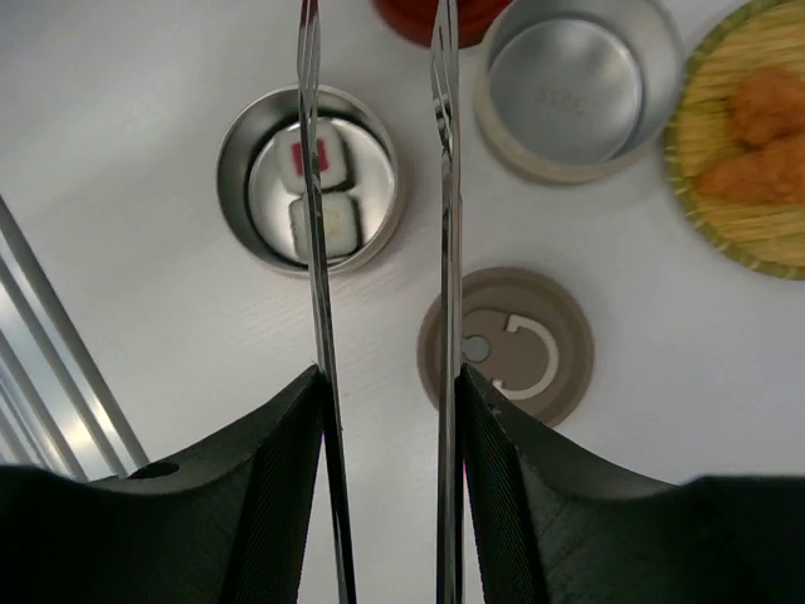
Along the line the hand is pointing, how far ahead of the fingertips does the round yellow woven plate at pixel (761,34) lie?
238 millimetres ahead.

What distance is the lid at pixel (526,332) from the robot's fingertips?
192 millimetres away.

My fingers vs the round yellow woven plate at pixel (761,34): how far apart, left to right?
224 millimetres right or so.

